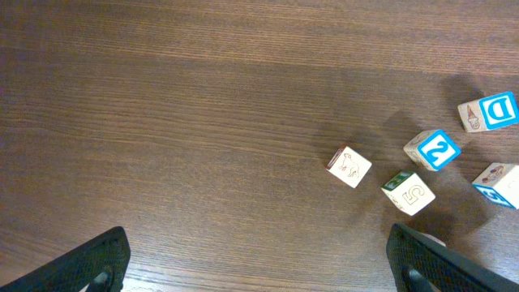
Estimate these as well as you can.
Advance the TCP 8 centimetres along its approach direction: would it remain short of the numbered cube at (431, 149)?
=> yes
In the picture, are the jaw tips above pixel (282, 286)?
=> yes
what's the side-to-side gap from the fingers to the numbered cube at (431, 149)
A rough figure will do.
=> right by 17 centimetres
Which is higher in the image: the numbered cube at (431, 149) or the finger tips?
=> the numbered cube at (431, 149)
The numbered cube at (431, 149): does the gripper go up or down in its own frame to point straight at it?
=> down
